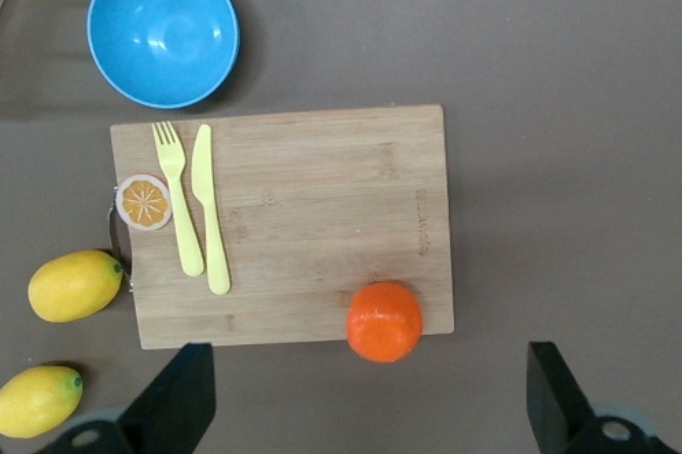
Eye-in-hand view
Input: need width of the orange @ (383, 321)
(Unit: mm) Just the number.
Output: 70
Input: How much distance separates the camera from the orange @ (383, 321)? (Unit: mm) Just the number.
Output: 487
